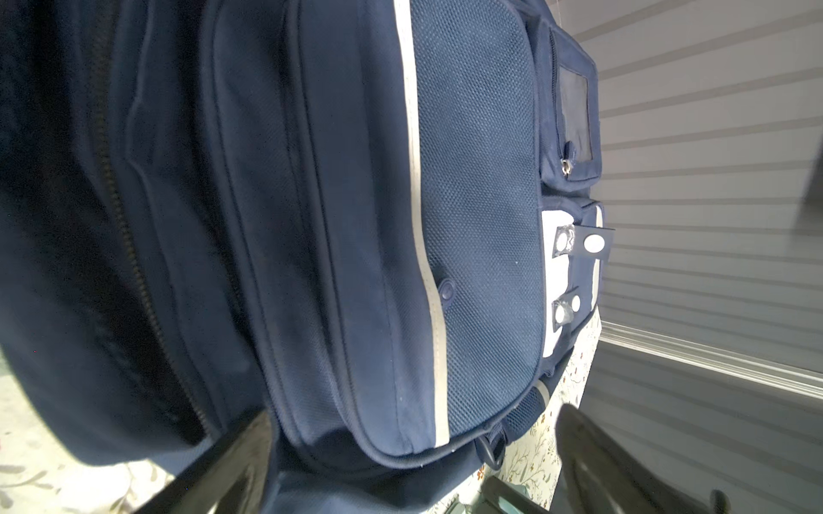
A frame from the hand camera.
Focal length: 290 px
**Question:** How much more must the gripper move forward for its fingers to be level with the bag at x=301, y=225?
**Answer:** 0.042 meters in the pointing direction.

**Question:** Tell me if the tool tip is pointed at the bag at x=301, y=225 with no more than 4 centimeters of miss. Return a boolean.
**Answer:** false

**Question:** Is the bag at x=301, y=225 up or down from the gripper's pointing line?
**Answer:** Shift up.

